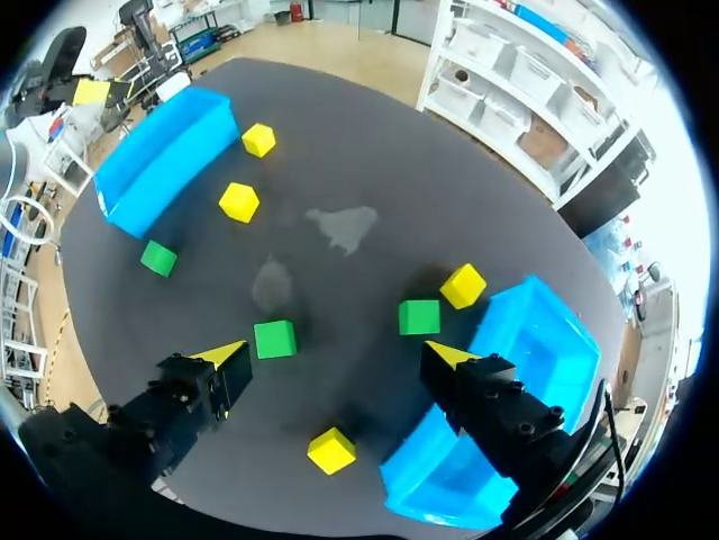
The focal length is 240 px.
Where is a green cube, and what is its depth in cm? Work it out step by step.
Location: (418, 314)
Endpoints: (419, 300), (419, 333)
Size in pixels = 333 − 300 = 33 px
Physical size ≈ 2.7 cm
Depth = focal length × physical size ÷ size in pixels = 240 × 2.7 ÷ 33 = 19.6 cm
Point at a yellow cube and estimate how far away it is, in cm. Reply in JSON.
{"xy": [465, 284], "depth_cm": 19.7}
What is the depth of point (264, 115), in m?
0.314
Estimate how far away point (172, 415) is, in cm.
4.1
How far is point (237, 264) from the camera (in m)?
0.234
